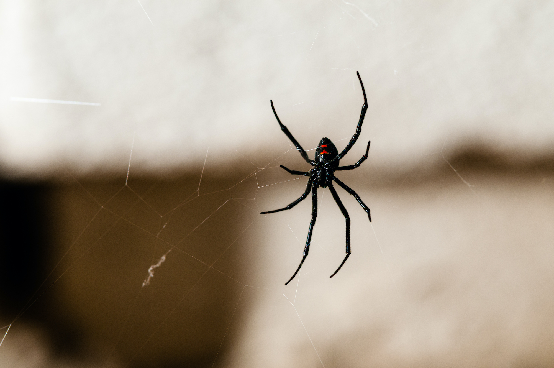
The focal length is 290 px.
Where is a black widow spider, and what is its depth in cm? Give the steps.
Pixel: (326, 178)
Edges: (288, 282), (356, 71)
Apparent size = √((356 - 288)² + (282 - 71)²) = 222 px
Actual size ≈ 4.0 cm
Depth = focal length × actual size / apparent size = 290 × 4.0 / 222 = 5.2 cm
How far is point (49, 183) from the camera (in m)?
0.065
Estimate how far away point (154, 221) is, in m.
0.067
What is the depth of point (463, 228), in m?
0.077
